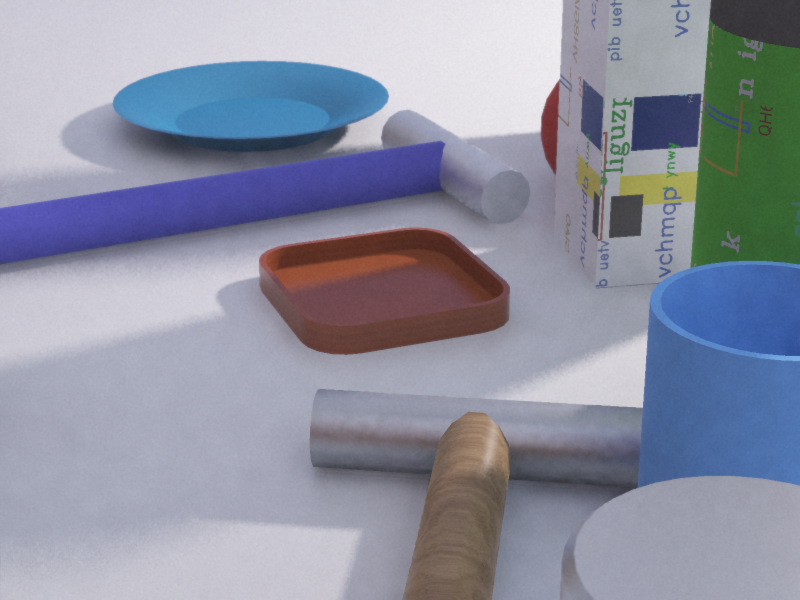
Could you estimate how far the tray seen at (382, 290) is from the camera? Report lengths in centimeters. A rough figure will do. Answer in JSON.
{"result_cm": 69}
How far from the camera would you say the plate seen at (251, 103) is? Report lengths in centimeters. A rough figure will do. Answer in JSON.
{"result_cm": 94}
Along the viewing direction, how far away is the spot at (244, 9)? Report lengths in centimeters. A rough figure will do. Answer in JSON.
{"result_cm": 117}
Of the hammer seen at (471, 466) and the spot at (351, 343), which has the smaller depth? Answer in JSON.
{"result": "hammer seen at (471, 466)"}
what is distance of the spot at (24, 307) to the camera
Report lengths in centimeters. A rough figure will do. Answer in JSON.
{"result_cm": 68}
